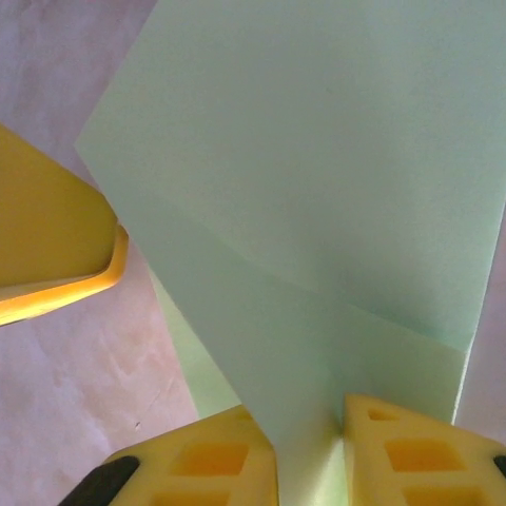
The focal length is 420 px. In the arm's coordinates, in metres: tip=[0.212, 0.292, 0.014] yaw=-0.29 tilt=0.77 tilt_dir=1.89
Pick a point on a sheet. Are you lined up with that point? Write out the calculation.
Sheet: pixel (336, 158)
Going straight down, the gripper lands at: (318, 414)
Error right in the image ≈ 0.004 m
Error up in the image ≈ 0.061 m
Image right, in the arm's axes = (cos(yaw), sin(yaw)) = (cos(-0.29), sin(-0.29)) = (0.958, -0.286)
Image up, in the arm's axes = (-sin(yaw), cos(yaw)) = (0.286, 0.958)
Move = error right × image right + error up × image up = 0.004 × (0.958, -0.286) + 0.061 × (0.286, 0.958) = (0.021, 0.057) m
Goal = tip + move = (0.212, 0.292) + (0.021, 0.057) = (0.233, 0.349) m
Distance to move = √(0.021² + 0.057²) = 0.061 m
Lined up (within 0.02 m)? 0.061 ≥ 0.02, so no
